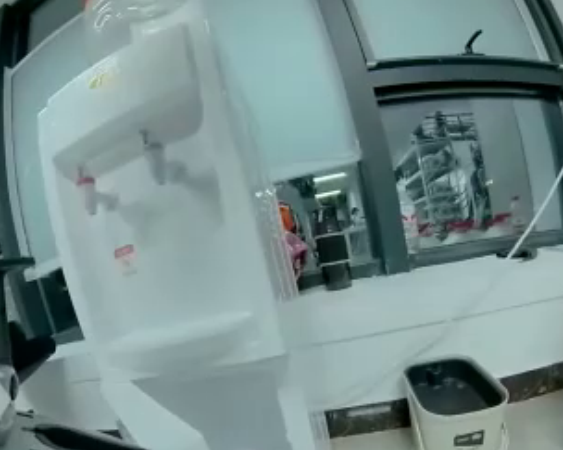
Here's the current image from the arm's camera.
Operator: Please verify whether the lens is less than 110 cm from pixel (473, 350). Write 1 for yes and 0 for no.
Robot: 1
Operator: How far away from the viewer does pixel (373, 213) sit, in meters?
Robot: 0.899 m, roughly.
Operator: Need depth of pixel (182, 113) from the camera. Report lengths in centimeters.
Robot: 34.6 cm, roughly.
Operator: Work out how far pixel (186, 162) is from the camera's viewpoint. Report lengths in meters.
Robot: It's about 0.357 m away.
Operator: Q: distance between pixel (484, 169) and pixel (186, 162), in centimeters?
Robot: About 111.3 cm.
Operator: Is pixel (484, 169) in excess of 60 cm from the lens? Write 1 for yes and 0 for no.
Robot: 1
